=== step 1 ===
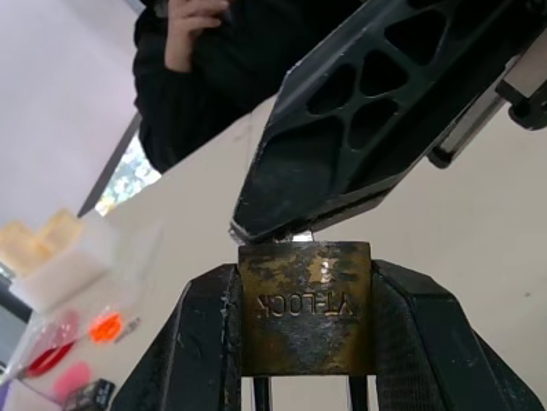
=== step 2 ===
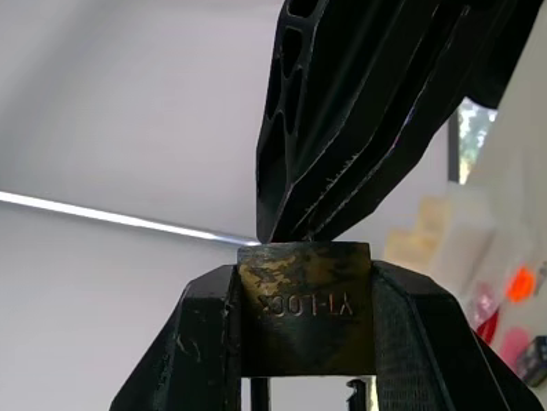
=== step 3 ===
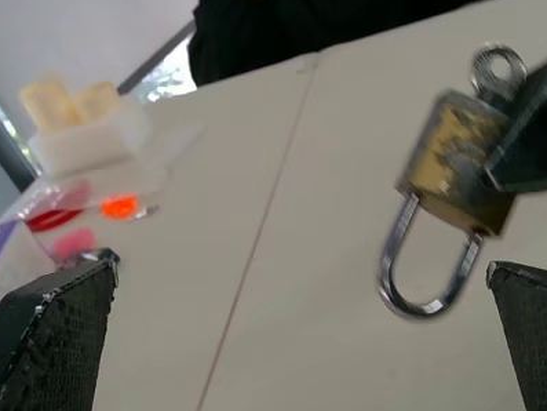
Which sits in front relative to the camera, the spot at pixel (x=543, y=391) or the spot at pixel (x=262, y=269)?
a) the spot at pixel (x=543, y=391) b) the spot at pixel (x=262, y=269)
a)
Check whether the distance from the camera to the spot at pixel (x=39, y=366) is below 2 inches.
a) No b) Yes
a)
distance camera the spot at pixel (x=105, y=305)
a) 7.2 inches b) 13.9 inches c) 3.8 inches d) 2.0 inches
c)
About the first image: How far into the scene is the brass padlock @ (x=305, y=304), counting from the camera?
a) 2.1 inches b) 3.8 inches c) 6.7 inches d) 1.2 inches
b)
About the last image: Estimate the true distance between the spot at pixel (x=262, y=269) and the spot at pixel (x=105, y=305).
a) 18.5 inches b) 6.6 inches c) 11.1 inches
c)
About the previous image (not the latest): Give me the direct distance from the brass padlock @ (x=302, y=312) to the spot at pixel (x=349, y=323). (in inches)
0.3 inches
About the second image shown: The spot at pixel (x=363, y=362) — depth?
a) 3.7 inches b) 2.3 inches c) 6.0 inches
a)
